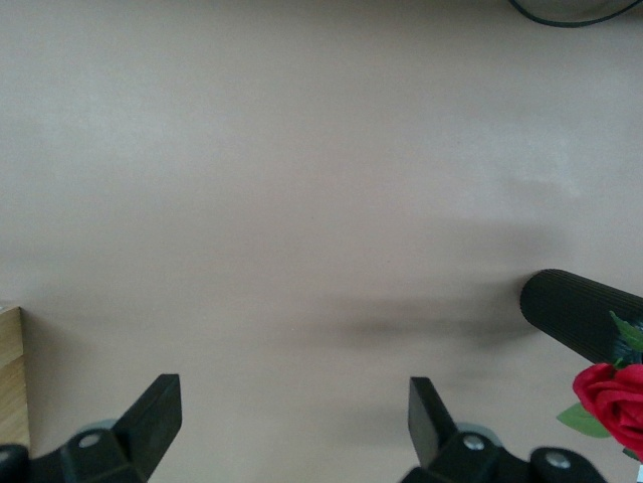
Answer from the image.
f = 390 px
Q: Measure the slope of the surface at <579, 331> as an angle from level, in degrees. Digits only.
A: 87
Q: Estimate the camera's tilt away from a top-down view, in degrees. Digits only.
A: 9
